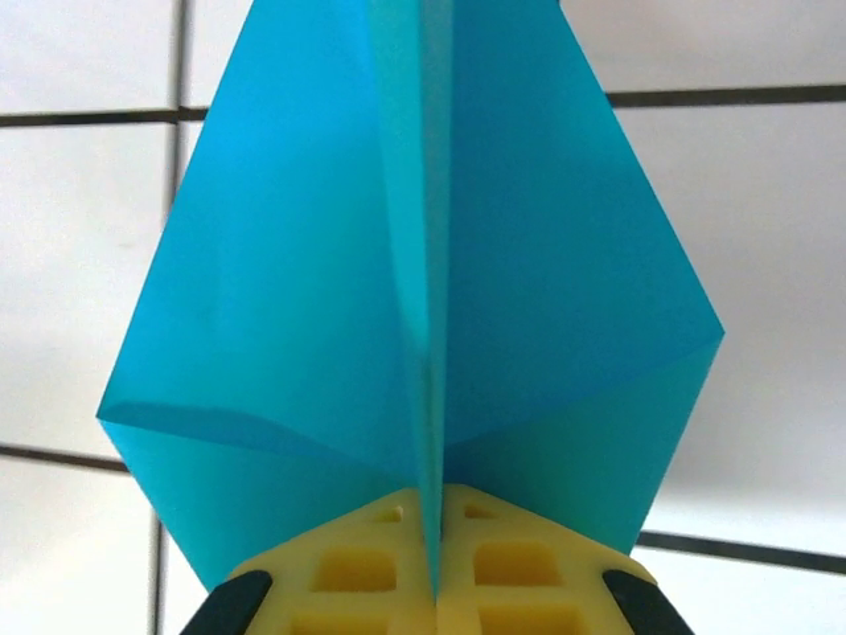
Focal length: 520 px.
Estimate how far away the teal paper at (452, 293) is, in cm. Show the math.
Physical size ≈ 8.9 cm
Endpoints: (142, 293), (703, 293)
Apparent size = 703 − 142 = 561 px
Depth = focal length × physical size / apparent size = 520 × 8.9 / 561 = 8.2 cm
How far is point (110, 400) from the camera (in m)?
0.079
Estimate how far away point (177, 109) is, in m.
0.144
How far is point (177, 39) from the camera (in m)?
0.144
